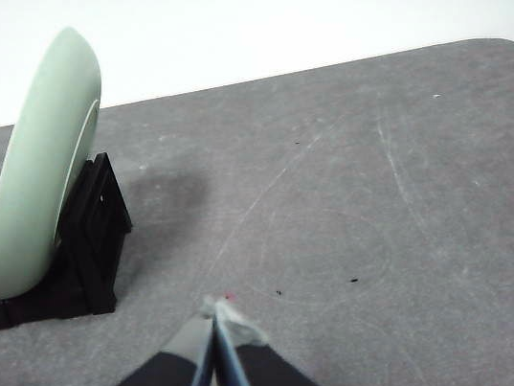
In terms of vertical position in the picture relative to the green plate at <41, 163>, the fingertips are further down.
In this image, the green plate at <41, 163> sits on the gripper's left.
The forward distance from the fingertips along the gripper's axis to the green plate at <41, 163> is 11.5 cm.
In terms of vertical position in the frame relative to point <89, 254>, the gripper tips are further down.
